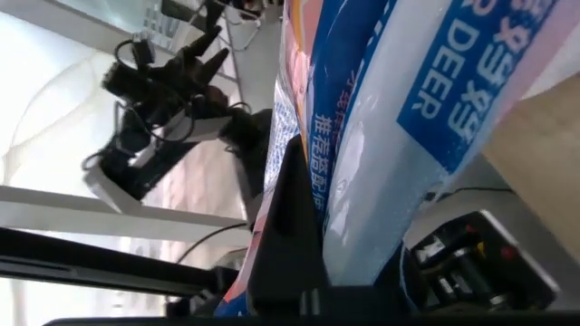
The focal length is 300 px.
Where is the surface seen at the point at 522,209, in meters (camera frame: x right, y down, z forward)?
(0.294, 0.059, 0.367)

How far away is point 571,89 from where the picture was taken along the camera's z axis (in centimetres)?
35.4

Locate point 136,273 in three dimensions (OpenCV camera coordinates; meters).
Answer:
(-0.307, 0.227, 0.596)

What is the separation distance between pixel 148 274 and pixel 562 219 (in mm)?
682

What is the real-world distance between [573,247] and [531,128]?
149 mm

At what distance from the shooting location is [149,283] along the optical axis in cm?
61.3

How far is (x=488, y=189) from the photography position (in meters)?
0.406

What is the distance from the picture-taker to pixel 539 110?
373 mm

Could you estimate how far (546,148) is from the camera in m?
0.357

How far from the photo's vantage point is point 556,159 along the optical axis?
13.65 inches

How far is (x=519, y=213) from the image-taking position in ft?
1.210

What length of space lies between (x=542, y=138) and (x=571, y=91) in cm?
6.1

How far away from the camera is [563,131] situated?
1.145ft

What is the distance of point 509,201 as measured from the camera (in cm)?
38.1

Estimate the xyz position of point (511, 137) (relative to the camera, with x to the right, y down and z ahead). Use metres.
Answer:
(0.298, -0.034, 0.390)
